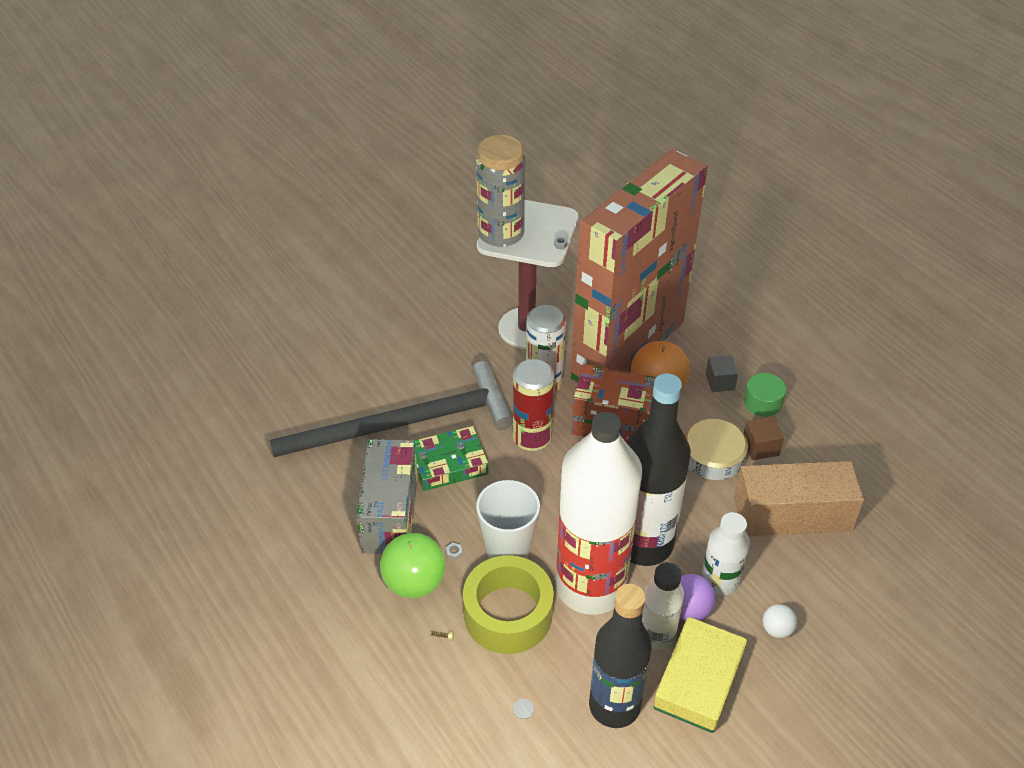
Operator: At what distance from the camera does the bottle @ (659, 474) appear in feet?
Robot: 4.5 feet
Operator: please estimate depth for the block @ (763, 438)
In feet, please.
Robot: 5.2 feet
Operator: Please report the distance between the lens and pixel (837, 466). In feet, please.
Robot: 5.0 feet
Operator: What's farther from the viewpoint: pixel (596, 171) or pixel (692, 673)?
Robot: Pixel (596, 171)
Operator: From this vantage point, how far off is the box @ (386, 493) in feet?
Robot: 4.9 feet
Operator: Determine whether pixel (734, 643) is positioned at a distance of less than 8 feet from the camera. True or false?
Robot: True
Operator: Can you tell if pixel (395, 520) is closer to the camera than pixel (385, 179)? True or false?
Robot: True
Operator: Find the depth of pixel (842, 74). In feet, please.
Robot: 7.3 feet
